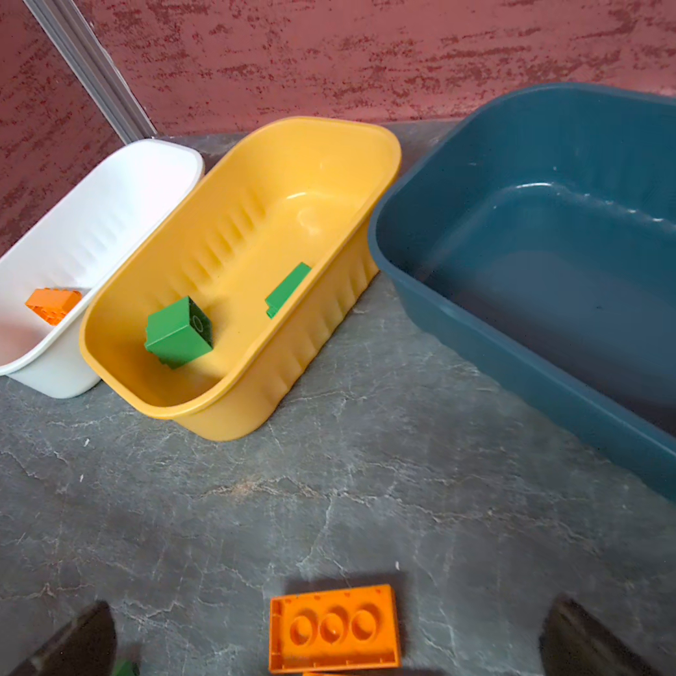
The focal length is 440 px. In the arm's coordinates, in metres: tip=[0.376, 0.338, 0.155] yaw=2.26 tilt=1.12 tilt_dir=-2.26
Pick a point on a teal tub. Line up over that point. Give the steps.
Teal tub: at (652, 148)
Where the gripper would land: (429, 670)
Error right in the picture ≈ 0.167 m
Error up in the picture ≈ 0.226 m
Picture right, in the arm's axes = (cos(yaw), sin(yaw)) = (cos(2.26), sin(2.26)) = (-0.636, 0.772)
Picture up, in the arm's axes = (-sin(yaw), cos(yaw)) = (-0.772, -0.636)
Move = error right * picture right + error up * picture up = 0.167 * (-0.636, 0.772) + 0.226 * (-0.772, -0.636) = (-0.281, -0.015) m
New position = tip + move = (0.376, 0.338) + (-0.281, -0.015) = (0.095, 0.323) m
Distance to move = sqrt((-0.281)^2 + (-0.015)^2) = 0.281 m
Lined up already (within 0.02 m)? 0.281 >= 0.02, so no
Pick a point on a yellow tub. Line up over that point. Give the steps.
Yellow tub: at (280, 377)
Where the gripper would land: (429, 670)
Error right in the picture ≈ -0.068 m
Error up in the picture ≈ 0.149 m
Picture right, in the arm's axes = (cos(yaw), sin(yaw)) = (cos(2.26), sin(2.26)) = (-0.636, 0.772)
Picture up, in the arm's axes = (-sin(yaw), cos(yaw)) = (-0.772, -0.636)
Move = error right * picture right + error up * picture up = -0.068 * (-0.636, 0.772) + 0.149 * (-0.772, -0.636) = (-0.072, -0.147) m
New position = tip + move = (0.376, 0.338) + (-0.072, -0.147) = (0.304, 0.191) m
Distance to move = sqrt((-0.072)^2 + (-0.147)^2) = 0.164 m
Lined up already (within 0.02 m)? 0.164 >= 0.02, so no
